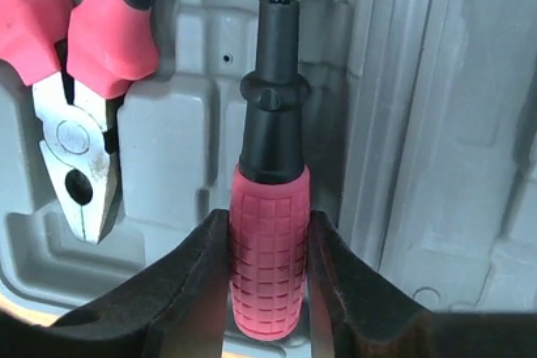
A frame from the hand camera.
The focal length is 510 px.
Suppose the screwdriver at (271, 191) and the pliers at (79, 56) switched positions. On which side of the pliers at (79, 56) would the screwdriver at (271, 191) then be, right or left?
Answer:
Left.
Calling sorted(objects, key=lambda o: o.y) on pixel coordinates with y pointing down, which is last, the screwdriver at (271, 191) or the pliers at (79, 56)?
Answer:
The screwdriver.
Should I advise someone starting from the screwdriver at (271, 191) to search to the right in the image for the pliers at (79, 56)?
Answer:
No.
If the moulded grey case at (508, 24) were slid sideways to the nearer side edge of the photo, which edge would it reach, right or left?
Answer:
Right.
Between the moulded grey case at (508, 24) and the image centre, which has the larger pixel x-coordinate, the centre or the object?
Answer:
The object.
